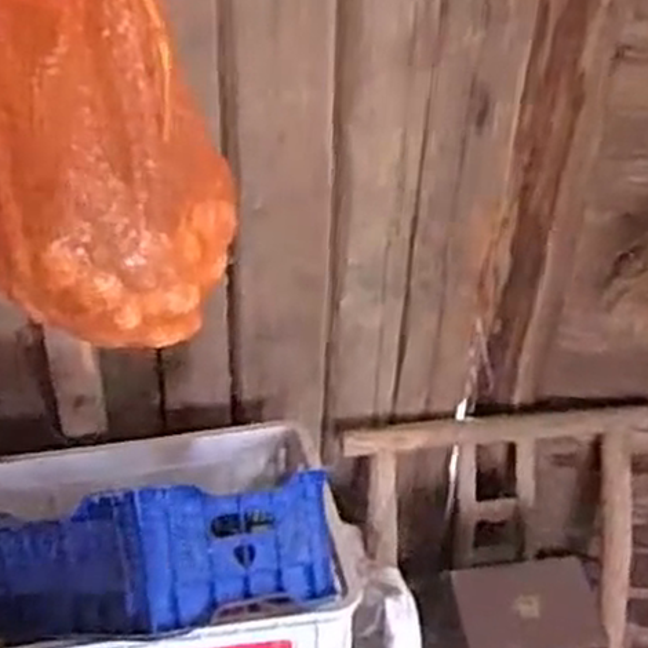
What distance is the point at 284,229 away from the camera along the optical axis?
125.3 cm

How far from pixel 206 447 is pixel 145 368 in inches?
5.27

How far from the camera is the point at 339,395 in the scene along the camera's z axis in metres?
1.395

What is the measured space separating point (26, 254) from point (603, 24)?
629mm

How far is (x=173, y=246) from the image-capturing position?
980mm

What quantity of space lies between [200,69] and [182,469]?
46.5 cm

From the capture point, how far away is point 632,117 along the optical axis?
48.72 inches

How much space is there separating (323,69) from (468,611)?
66.7 centimetres

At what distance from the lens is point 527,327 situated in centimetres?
136.1

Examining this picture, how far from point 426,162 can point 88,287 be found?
0.424 meters

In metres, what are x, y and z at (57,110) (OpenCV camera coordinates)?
(-0.223, -0.177, 0.918)

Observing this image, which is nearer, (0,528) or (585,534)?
(0,528)

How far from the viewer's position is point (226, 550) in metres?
0.974

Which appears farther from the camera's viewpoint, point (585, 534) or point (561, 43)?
point (585, 534)

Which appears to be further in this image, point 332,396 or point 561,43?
point 332,396

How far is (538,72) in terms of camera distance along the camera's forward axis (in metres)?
1.170

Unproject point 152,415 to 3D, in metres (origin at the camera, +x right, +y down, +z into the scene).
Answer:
(-0.218, 0.116, 1.361)

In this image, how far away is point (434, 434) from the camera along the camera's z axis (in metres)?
1.408

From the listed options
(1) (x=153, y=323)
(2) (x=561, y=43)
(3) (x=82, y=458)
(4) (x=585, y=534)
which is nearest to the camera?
(1) (x=153, y=323)

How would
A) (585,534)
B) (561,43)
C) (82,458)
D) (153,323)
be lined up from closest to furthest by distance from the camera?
(153,323), (561,43), (82,458), (585,534)

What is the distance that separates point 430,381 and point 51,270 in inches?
23.55

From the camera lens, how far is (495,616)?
1.330m

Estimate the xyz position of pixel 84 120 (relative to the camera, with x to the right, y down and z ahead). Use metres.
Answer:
(-0.208, -0.175, 0.953)
